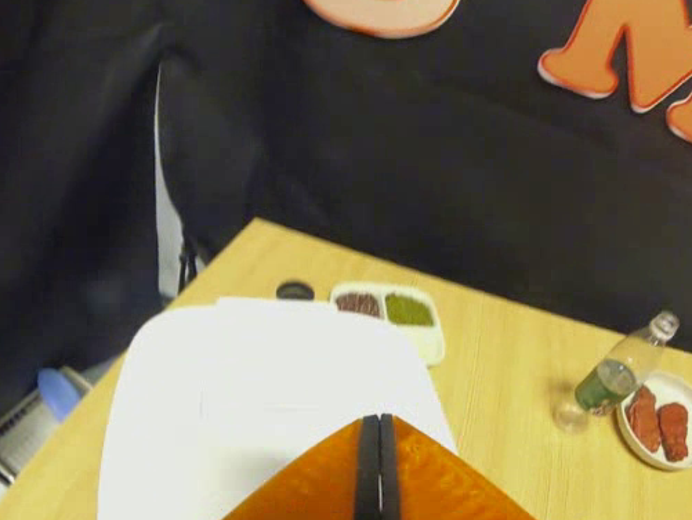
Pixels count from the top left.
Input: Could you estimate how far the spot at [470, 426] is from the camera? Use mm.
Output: approx. 481 mm
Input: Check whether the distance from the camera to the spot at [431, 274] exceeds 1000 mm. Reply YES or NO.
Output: NO
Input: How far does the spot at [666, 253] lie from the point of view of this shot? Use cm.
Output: approx. 55.0 cm
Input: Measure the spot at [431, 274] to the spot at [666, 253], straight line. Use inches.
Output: approx. 16.3 in
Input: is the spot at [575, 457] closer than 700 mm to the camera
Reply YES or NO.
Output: YES
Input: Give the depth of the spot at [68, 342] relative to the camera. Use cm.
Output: approx. 90.4 cm
